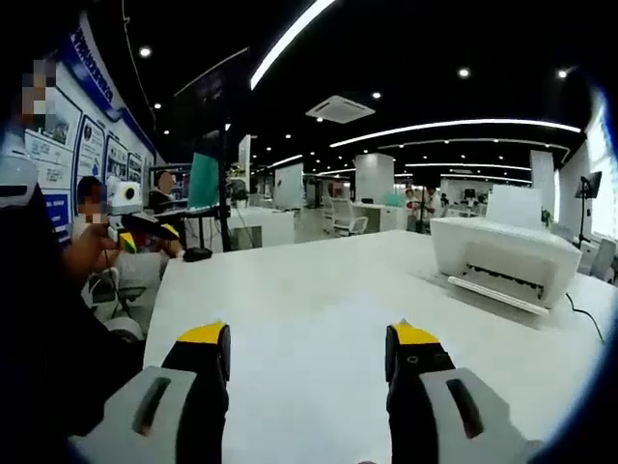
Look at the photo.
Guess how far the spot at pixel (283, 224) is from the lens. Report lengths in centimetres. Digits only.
222.1
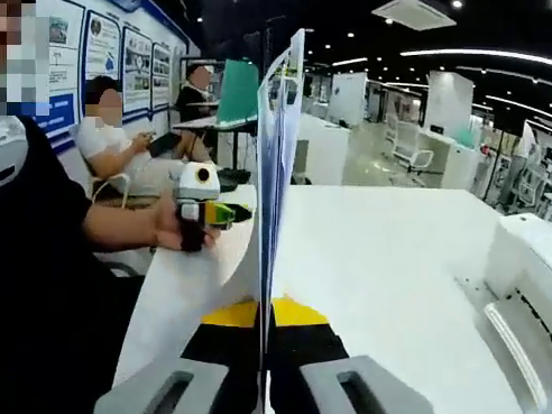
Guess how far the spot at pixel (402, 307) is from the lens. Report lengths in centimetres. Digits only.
31.5
